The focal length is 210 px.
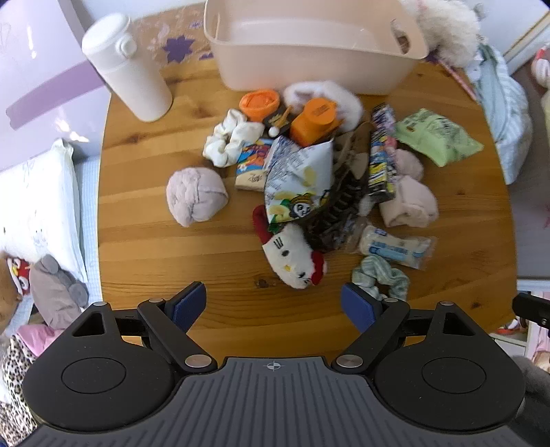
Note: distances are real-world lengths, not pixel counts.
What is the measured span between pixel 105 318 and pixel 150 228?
0.779 feet

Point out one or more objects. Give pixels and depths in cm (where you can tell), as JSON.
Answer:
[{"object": "green scrunchie", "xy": [380, 277], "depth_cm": 27.1}, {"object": "white flask", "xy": [127, 69]}, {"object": "empty beige bin", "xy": [309, 45]}, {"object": "orange bottle", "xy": [313, 120], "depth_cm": 23.8}, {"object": "white cat plush", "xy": [292, 261], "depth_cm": 25.8}, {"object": "green pouch", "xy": [437, 139]}]

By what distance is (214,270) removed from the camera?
11.26 inches

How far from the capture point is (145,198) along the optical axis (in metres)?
0.284

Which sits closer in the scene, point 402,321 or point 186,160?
point 402,321

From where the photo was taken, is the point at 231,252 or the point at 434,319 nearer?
the point at 434,319

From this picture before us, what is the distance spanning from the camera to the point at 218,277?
0.285 m

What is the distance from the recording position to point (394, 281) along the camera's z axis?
0.885 feet

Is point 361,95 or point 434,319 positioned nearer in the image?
point 434,319

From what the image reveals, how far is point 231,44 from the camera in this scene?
0.649 feet

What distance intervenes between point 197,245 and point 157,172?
4.68 inches

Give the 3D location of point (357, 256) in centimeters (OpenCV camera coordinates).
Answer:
(12.3, 4.5, 29.0)

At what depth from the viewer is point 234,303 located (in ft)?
0.923

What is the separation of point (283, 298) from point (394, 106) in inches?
14.12

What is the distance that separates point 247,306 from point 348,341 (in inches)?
5.98

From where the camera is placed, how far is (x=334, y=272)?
0.941 feet

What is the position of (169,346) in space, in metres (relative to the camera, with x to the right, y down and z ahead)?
(-0.032, 0.041, 0.062)

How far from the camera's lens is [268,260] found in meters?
0.271
